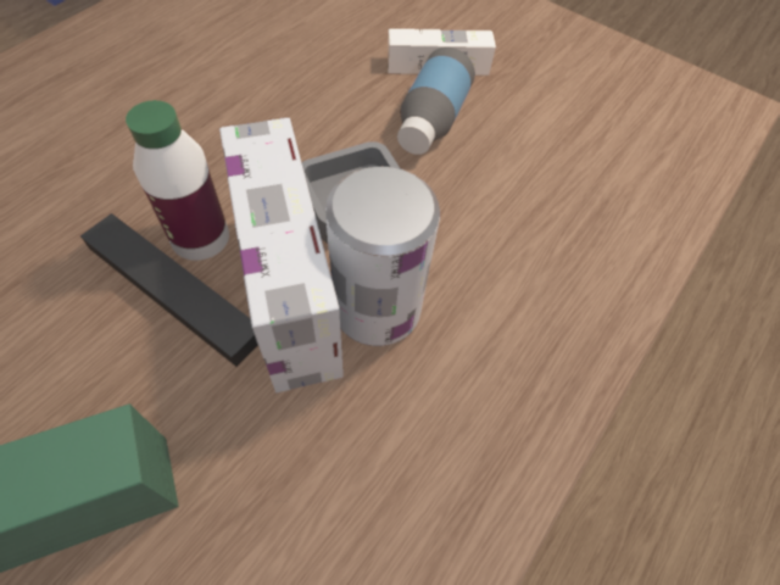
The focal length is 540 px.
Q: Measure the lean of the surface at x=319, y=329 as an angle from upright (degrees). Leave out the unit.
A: 0
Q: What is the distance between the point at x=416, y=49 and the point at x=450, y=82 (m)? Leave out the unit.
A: 0.08
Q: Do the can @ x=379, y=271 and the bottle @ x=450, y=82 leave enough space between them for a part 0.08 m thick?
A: yes
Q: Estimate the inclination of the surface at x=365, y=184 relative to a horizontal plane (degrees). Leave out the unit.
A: 0
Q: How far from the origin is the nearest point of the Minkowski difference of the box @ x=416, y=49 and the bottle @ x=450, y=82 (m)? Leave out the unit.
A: 0.02
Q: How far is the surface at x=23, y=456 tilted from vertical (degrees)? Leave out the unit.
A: 90
